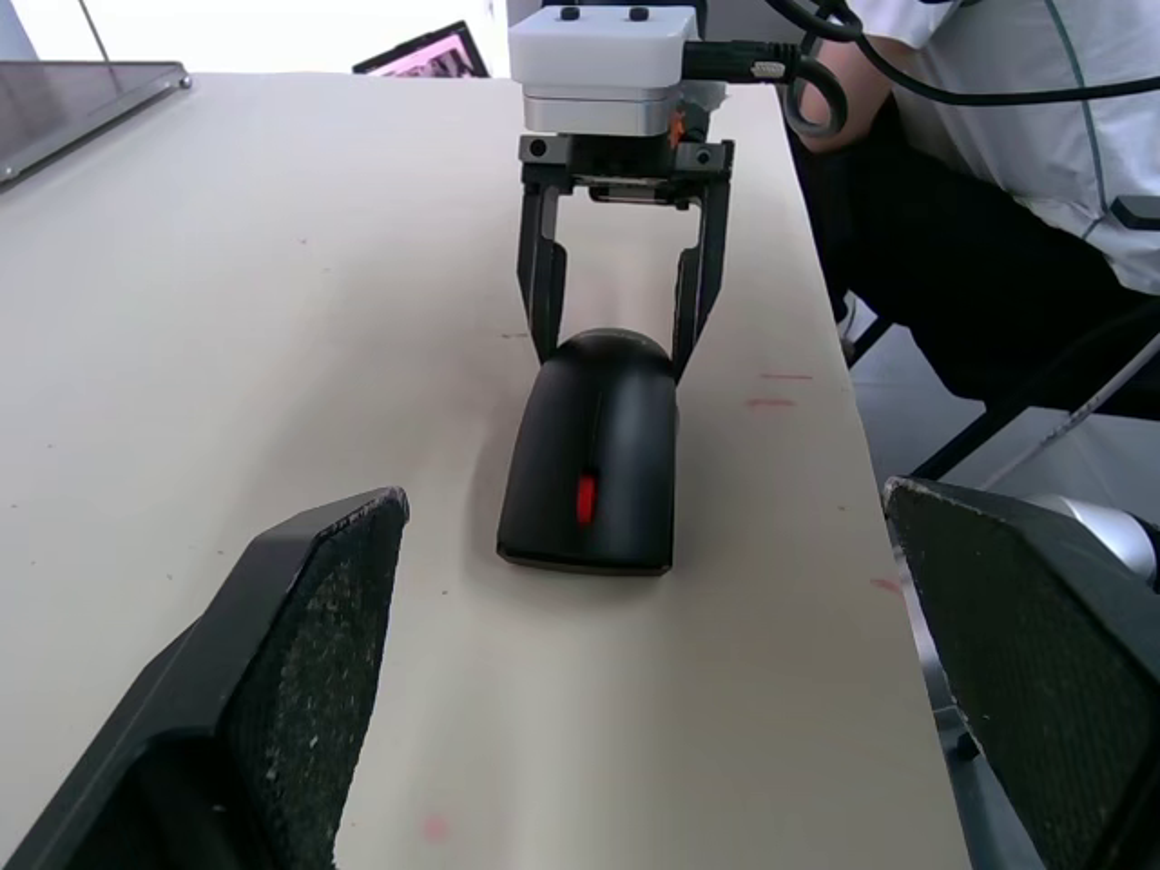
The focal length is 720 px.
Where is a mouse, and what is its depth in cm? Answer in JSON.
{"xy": [593, 463], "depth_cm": 24.4}
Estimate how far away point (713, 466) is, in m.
0.270
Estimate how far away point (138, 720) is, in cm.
5.7
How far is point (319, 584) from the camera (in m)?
0.073
